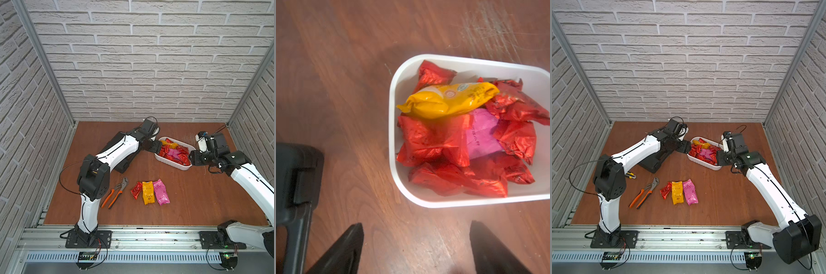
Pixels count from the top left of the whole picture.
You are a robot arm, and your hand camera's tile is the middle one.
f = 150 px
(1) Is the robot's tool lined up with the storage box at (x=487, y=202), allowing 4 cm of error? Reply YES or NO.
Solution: NO
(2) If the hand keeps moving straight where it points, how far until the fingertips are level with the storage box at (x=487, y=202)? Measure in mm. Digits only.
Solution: 65
